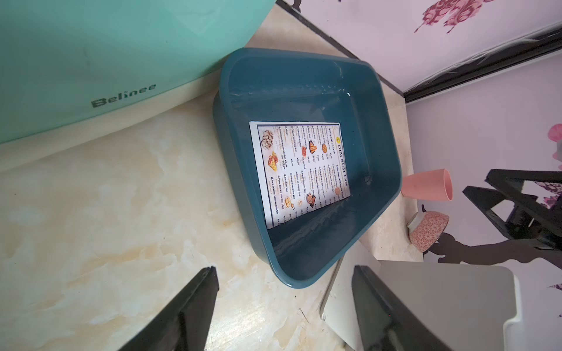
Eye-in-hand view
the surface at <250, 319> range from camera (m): 0.24
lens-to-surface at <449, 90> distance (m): 0.63
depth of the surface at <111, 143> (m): 0.18
